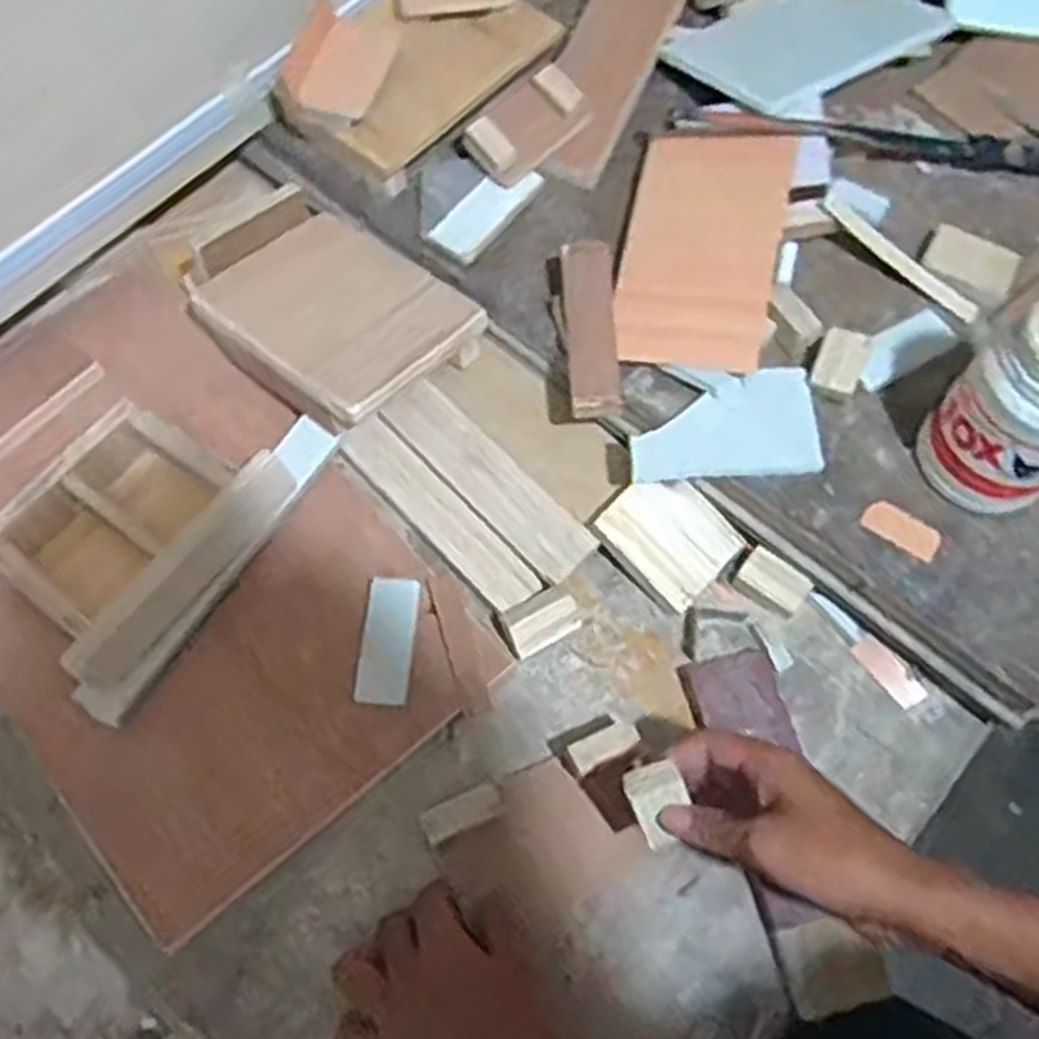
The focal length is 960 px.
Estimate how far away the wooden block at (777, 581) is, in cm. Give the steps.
Edge pixels: (742, 561), (804, 602)
Real size ≈ 4.8 cm
Size in pixels = √((804 − 742)² + (602 − 561)²) = 74 px
Distance from the camera = focal length × real size ÷ size in pixels = 960 × 4.8 ÷ 74 = 62.3 cm
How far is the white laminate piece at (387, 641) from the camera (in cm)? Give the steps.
Edge pixels: (396, 578), (378, 706)
Real size ≈ 8.0 cm
Size in pixels = √((396 − 378)² + (706 − 578)²) = 129 px
Distance from the camera = focal length × real size ÷ size in pixels = 960 × 8.0 ÷ 129 = 59.5 cm
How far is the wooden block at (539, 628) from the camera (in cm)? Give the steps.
Edge pixels: (505, 641), (578, 603)
Real size ≈ 5.2 cm
Size in pixels = √((578 − 505)² + (641 − 603)²) = 82 px
Distance from the camera = focal length × real size ÷ size in pixels = 960 × 5.2 ÷ 82 = 60.9 cm
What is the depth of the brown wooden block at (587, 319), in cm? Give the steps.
Edge pixels: (584, 239), (595, 418)
Real size ≈ 11.5 cm
Size in pixels = √((595 − 584)² + (418 − 239)²) = 179 px
Distance from the camera = focal length × real size ÷ size in pixels = 960 × 11.5 ÷ 179 = 61.7 cm
